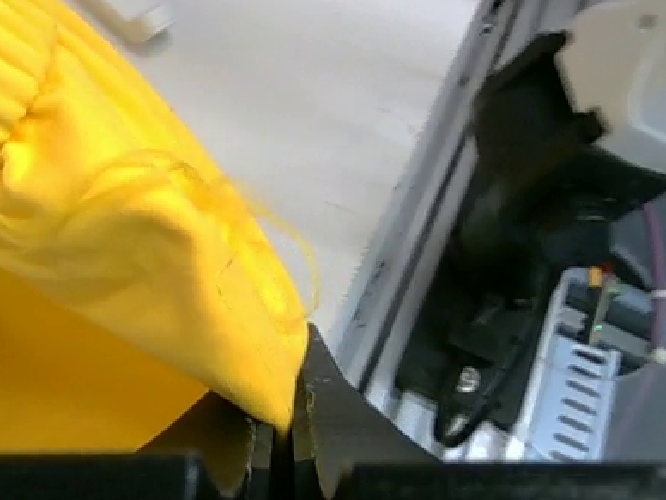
Prompt: How far is pixel (603, 387) from me, looking through this camera?
Response: ~38.5cm.

Prompt: is pixel (598, 308) nearer to camera compared to pixel (357, 19)
True or false?
Response: True.

Prompt: What's the camera depth reading for pixel (282, 145)?
Response: ~43.7cm.

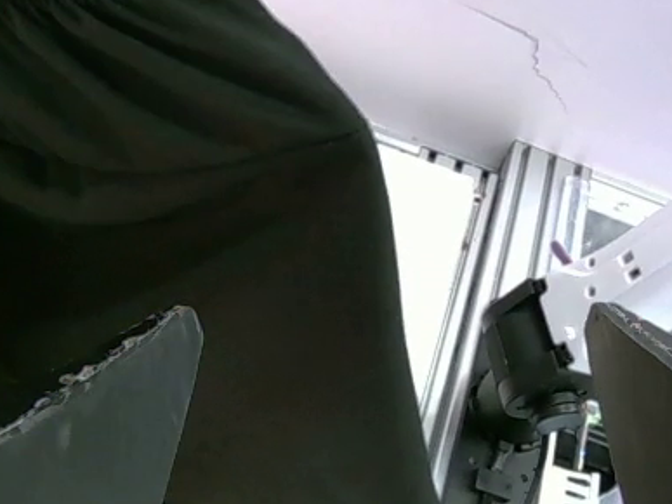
Prompt: How far is pixel (643, 37) from me, looking through this camera?
Response: ~56.1cm.

Prompt: is pixel (112, 503) nearer to camera compared to pixel (667, 63)
True or false?
Response: True.

Prompt: What's the camera depth reading for pixel (499, 252)?
Response: ~61.1cm.

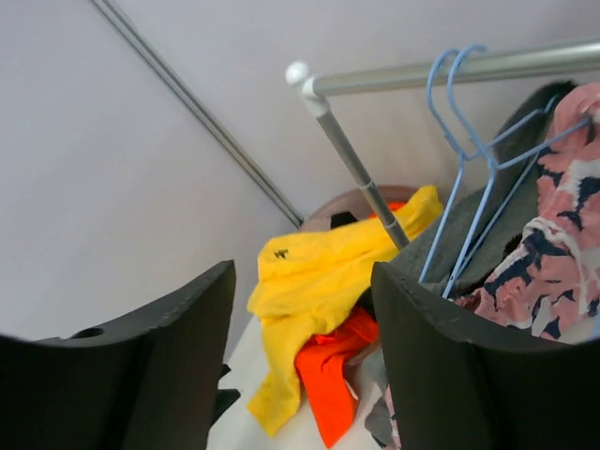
Prompt: How far is pixel (210, 246) from me, looking through this camera?
Response: ~92.3cm.

Prompt: is pixel (115, 130) nearer to camera compared to pixel (37, 304)
True or false?
Response: False.

Prompt: What's the camera depth reading for pixel (266, 146)?
Response: ~99.5cm.

